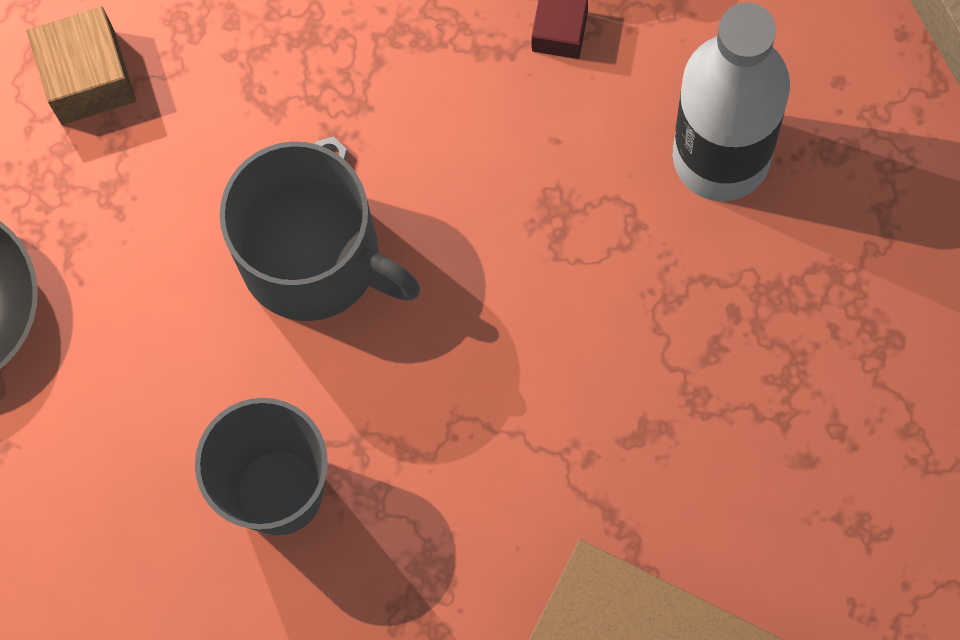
Prompt: Guess how far point (x=297, y=212) is from the lens. Report lengths in meters. Roughly is fine.
Response: 1.6

Prompt: What's the distance between the bottle at pixel (x=731, y=107) and the block at pixel (x=559, y=27) in meters? Roughly is fine.
Response: 0.2

Prompt: Is the camera more than 3 metres away from point (x=726, y=170)?
Response: no

